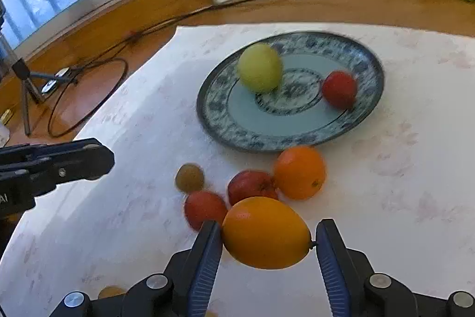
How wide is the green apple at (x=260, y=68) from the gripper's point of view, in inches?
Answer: 1.7in
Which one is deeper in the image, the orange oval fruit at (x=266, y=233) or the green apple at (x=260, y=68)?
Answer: The green apple
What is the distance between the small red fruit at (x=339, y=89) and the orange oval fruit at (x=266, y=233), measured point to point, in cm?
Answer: 14.7cm
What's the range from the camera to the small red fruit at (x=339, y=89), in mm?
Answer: 218mm
